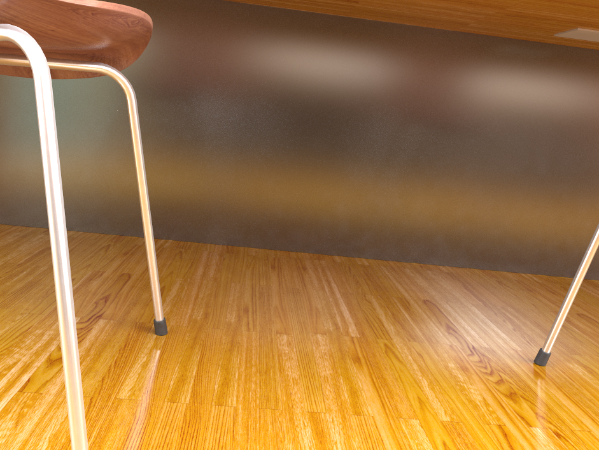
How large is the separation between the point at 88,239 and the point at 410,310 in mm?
729

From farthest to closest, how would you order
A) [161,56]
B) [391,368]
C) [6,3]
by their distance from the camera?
[161,56]
[391,368]
[6,3]

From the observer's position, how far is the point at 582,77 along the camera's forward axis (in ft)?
4.41

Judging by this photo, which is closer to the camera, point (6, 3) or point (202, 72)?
point (6, 3)

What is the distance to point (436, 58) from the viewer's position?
4.30 ft

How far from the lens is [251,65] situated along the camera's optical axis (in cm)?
129

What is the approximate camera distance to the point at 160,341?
776 mm

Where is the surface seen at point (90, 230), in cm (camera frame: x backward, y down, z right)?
(-133, 1, -49)

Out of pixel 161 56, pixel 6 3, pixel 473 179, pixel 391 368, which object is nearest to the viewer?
pixel 6 3

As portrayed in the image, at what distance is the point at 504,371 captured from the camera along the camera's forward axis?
2.66 feet

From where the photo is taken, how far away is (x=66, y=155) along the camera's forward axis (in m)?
1.29

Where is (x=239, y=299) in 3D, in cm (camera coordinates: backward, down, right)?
(-99, 13, -11)

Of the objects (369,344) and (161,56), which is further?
(161,56)

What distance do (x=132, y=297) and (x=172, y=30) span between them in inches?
25.2

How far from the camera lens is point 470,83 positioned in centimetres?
133

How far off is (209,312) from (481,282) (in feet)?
2.24

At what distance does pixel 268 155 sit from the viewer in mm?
1327

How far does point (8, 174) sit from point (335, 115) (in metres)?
0.76

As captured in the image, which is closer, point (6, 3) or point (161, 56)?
point (6, 3)

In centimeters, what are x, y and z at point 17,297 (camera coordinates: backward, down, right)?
(-87, 11, -44)

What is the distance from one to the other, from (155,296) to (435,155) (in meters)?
0.82

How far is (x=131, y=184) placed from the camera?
132 cm

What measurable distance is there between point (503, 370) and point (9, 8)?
0.74 metres
